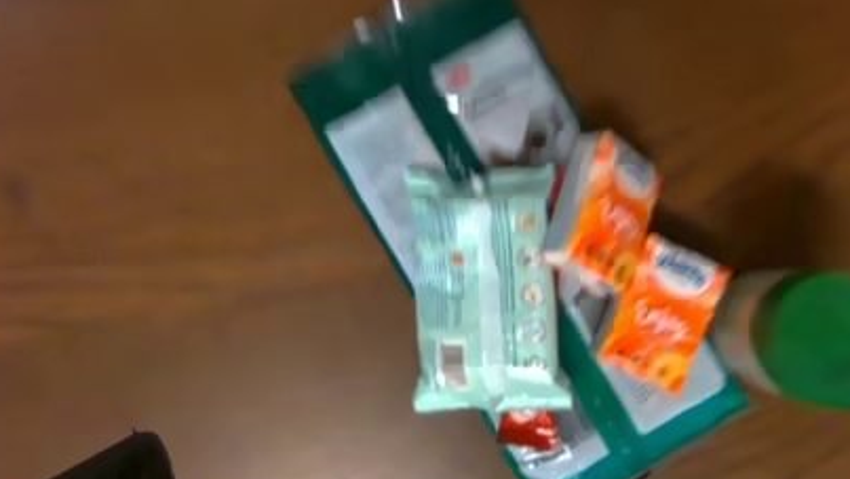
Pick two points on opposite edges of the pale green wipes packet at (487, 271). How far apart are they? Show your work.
True size ≈ 12.7 cm
Edges: (484, 175), (493, 409)
Size in the image = √((493 - 484)² + (409 - 175)²) = 234 px
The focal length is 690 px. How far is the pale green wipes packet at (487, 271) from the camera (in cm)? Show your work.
Depth = focal length · true size / size in the image = 690 · 12.7 / 234 = 37.4 cm
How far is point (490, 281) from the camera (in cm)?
36.5
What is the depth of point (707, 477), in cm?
40.3
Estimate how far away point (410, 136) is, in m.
0.394
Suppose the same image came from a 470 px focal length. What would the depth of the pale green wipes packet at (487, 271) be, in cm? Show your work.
Depth = focal length · true size / size in the image = 470 · 12.7 / 234 = 25.5 cm
